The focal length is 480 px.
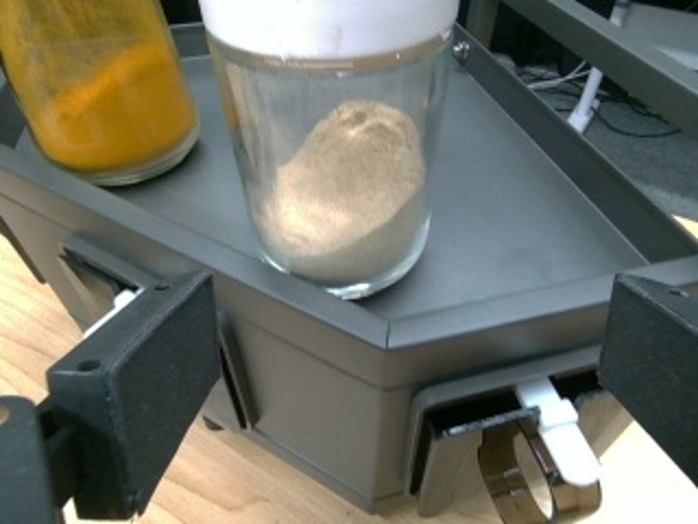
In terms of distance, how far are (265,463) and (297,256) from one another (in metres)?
0.12

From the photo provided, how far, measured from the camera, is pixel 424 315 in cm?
12.0

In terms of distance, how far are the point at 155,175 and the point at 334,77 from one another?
129 millimetres

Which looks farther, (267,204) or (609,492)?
(609,492)

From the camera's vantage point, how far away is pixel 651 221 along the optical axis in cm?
16.5

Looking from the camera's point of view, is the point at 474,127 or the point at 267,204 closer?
the point at 267,204

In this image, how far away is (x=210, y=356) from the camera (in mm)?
92

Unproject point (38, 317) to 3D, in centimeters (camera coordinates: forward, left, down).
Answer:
(27.2, 17.4, 3.1)

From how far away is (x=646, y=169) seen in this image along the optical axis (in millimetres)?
1483

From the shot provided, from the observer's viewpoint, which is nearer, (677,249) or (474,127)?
(677,249)

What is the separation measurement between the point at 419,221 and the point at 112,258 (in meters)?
0.11

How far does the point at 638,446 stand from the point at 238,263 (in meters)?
0.20

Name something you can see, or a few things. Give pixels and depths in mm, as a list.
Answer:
- beige-powder jar [343, 164]: 112 mm
- orange jar [92, 84]: 168 mm

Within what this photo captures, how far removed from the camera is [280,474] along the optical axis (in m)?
0.20

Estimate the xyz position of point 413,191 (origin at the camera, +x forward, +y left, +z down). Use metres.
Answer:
(0.126, -0.017, -0.019)

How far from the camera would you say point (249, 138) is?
116 millimetres

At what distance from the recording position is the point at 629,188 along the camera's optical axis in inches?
6.78

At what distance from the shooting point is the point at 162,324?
75mm
